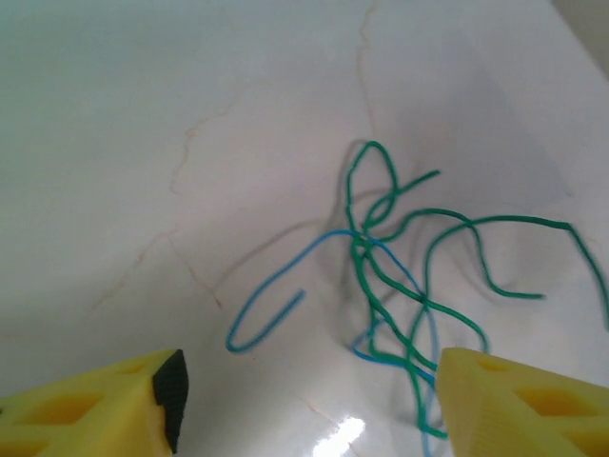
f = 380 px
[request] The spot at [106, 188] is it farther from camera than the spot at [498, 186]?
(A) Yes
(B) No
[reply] B
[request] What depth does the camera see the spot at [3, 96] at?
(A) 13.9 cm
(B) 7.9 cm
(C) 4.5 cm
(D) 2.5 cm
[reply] A
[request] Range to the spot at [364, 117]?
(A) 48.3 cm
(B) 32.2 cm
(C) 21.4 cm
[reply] C
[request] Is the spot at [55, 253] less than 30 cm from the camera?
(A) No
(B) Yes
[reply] B
